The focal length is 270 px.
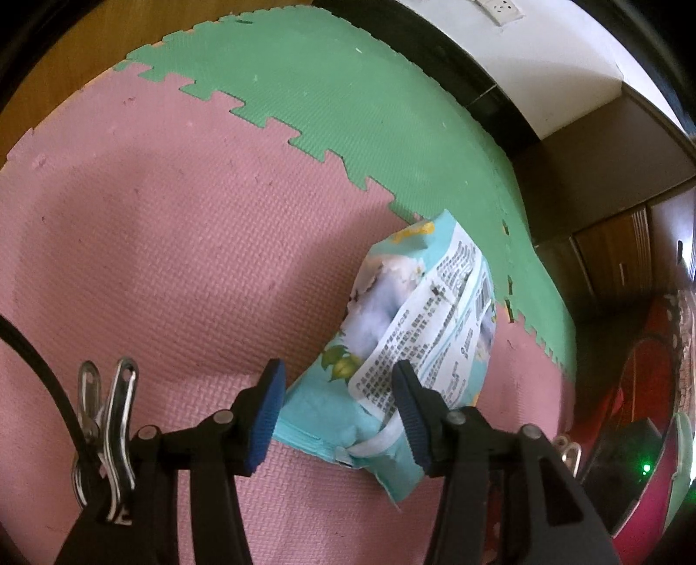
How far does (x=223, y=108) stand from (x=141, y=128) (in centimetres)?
6.8

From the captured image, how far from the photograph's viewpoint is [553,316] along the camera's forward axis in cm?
42.4

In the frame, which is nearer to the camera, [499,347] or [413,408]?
[413,408]

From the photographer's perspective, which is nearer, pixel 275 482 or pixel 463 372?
pixel 275 482

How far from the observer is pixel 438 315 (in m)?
0.140

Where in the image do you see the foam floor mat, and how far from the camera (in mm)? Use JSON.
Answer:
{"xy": [173, 260], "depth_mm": 123}

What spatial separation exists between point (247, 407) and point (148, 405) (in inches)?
2.70

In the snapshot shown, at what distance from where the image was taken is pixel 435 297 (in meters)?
0.142

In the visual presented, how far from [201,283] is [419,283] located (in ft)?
0.380

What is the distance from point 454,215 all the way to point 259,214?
22.0 cm

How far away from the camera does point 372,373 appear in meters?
0.112

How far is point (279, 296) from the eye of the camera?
0.149m

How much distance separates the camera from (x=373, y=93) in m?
0.271

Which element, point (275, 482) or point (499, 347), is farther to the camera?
point (499, 347)

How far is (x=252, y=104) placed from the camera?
0.172 meters

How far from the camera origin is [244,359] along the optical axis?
0.428 ft

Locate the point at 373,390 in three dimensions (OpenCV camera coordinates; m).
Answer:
(0.016, 0.041, 0.111)

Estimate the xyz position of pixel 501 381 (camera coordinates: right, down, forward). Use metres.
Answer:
(0.188, 0.097, 0.251)
